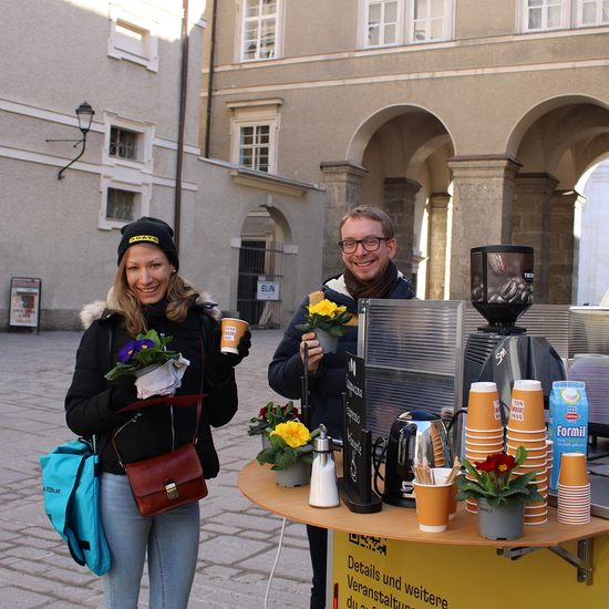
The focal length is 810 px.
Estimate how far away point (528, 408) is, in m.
2.254
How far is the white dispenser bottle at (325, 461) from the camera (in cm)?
236.5
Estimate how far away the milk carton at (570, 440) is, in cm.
238.7
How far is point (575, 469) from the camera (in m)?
2.242
